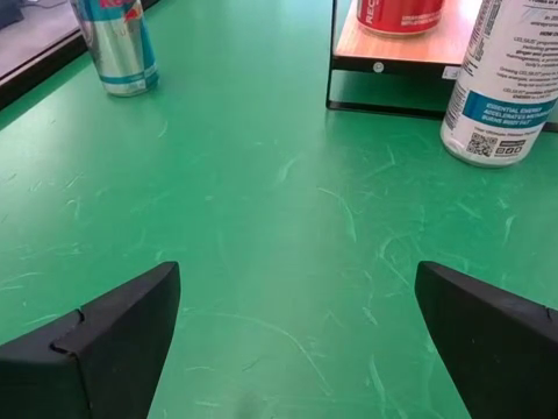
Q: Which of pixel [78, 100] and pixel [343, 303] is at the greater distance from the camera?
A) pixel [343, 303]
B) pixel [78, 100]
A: B)
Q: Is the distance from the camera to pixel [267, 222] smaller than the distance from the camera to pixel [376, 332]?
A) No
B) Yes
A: A)
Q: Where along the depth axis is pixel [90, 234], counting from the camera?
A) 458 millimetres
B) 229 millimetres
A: B)
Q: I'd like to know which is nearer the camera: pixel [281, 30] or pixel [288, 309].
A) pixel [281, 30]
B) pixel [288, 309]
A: B)
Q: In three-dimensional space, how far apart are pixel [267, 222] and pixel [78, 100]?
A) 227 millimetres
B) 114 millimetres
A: A)
